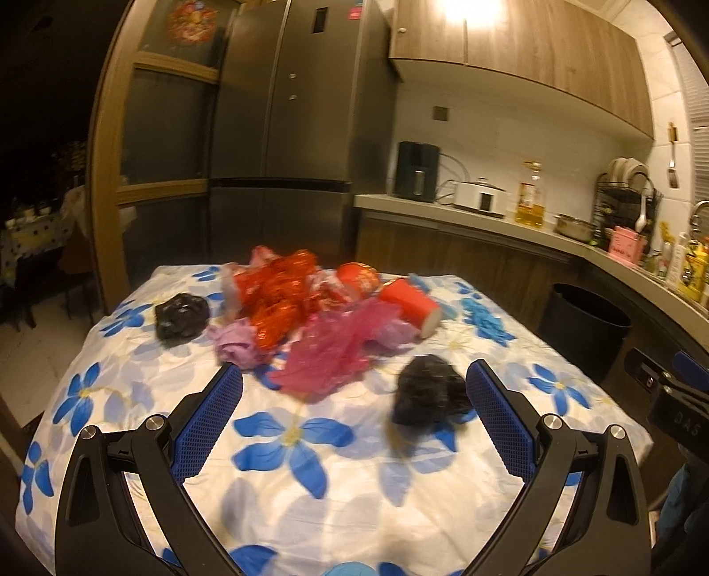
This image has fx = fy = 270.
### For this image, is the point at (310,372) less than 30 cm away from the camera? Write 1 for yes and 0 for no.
1

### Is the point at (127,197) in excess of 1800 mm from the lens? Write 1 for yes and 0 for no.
0

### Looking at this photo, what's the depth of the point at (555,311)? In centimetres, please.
42.7 cm

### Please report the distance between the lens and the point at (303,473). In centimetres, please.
16.7 cm

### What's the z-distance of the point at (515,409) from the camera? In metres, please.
0.072 m

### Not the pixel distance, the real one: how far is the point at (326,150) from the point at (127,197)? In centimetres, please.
81.4 cm

